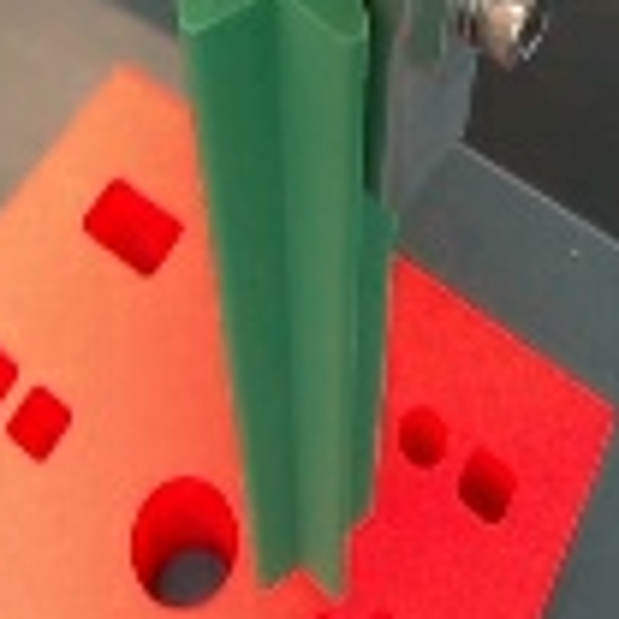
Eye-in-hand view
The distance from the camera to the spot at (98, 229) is 15 inches.
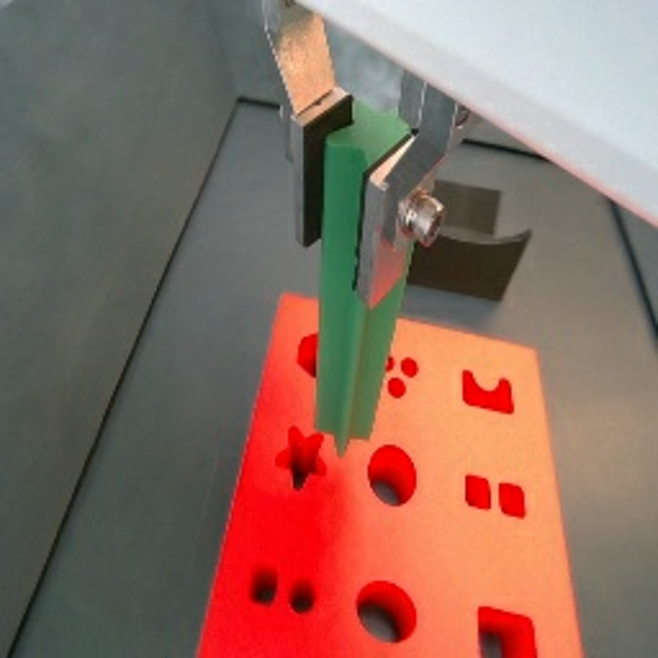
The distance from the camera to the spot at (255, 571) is 10 inches.
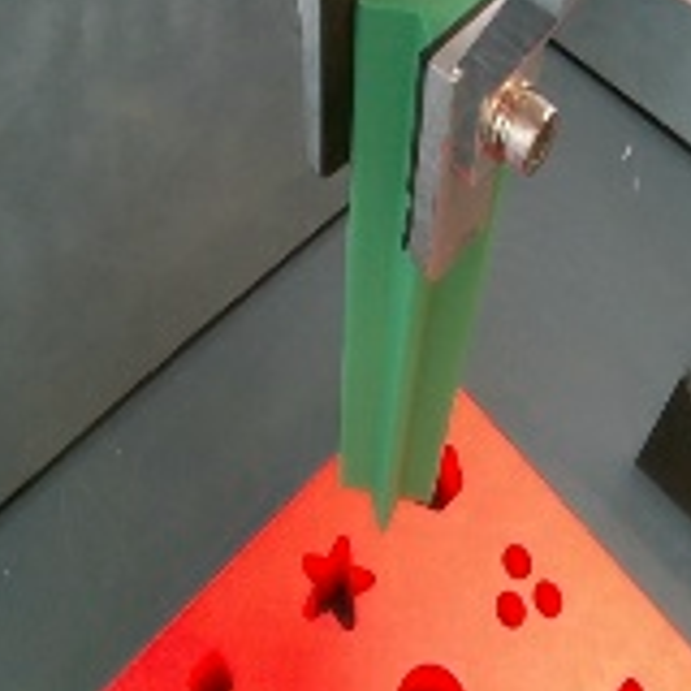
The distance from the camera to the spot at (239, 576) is 14 inches.
